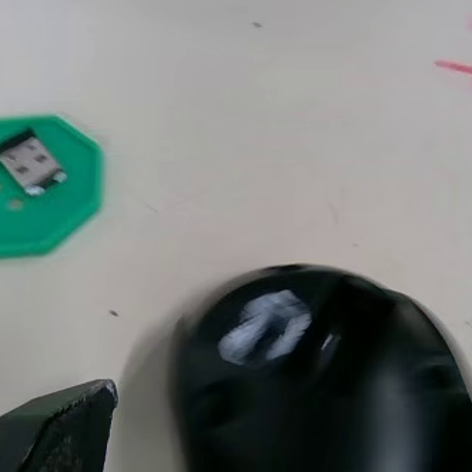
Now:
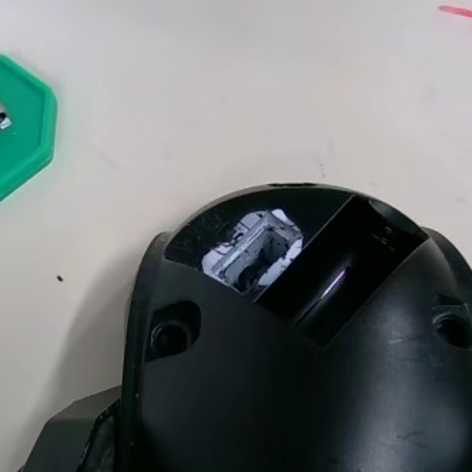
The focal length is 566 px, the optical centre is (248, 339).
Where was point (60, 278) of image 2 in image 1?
[114, 313]
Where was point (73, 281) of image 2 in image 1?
[126, 317]
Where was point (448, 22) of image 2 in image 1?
[444, 76]
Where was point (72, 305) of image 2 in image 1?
[126, 337]
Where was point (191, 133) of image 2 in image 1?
[222, 183]
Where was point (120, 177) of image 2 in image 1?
[162, 223]
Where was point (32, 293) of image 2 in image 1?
[92, 326]
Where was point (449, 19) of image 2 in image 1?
[445, 74]
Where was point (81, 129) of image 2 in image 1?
[126, 180]
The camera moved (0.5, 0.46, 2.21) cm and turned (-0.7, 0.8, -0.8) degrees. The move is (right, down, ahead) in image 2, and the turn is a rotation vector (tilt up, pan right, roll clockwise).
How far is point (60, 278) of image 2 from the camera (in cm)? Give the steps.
Match in image 1: (114, 313)
Lens distortion: small
Corrected for the turn = (114, 313) rotated by (0.7, -0.8, 0.8) degrees = (106, 304)
Shift in x = 106 - 60 = 46 px
Pixels from centre = 106 - 248 = -142 px
Depth = (focal length * move right - pixels from centre * move ahead) / shift = (566 * 0.5 - (-142) * 2.21) / 46 = (283 - (-313.82)) / 46 = 596.82 / 46 = 13.0 cm
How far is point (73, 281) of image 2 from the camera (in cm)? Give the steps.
Match in image 1: (126, 317)
Lens distortion: small
Corrected for the turn = (126, 317) rotated by (0.7, -0.8, 0.8) degrees = (118, 308)
Shift in x = 118 - 73 = 45 px
Pixels from centre = 118 - 248 = -130 px
Depth = (focal length * move right - pixels from centre * move ahead) / shift = (566 * 0.5 - (-130) * 2.21) / 45 = (283 - (-287.3)) / 45 = 570.3 / 45 = 12.7 cm
